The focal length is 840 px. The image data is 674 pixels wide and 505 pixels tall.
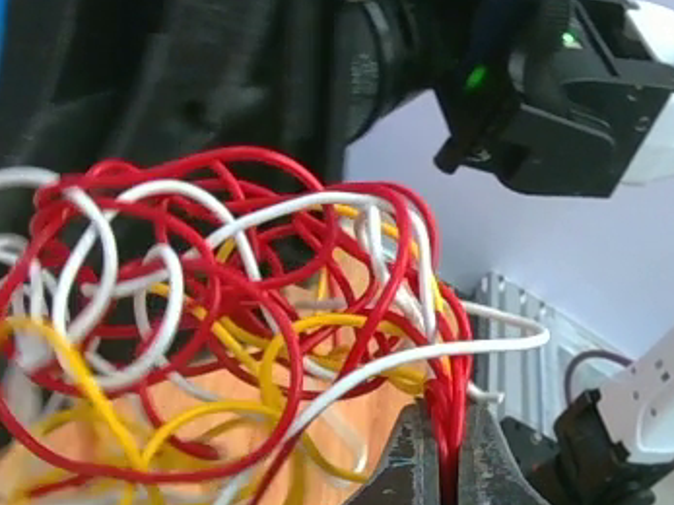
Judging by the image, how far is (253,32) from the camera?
0.188 m

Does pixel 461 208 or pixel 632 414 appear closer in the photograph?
pixel 632 414

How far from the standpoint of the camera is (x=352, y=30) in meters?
0.204

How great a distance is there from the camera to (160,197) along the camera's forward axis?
0.605ft

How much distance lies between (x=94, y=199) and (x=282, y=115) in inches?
1.84

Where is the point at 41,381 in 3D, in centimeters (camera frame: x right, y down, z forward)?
(-5.6, 2.5, 17.0)

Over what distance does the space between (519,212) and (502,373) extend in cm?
18.1

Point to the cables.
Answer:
[204, 335]

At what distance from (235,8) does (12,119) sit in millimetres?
56

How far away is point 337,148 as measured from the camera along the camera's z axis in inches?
8.44

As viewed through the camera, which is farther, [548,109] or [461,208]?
[461,208]

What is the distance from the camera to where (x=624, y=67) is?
11.91 inches

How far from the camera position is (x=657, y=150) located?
0.326 metres

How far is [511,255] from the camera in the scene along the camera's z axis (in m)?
0.912

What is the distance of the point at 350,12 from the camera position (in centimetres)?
20.1

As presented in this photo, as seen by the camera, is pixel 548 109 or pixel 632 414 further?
pixel 632 414

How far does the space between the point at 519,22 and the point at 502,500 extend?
0.215 metres

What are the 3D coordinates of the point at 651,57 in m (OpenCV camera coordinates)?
(0.121, -0.075, 0.316)
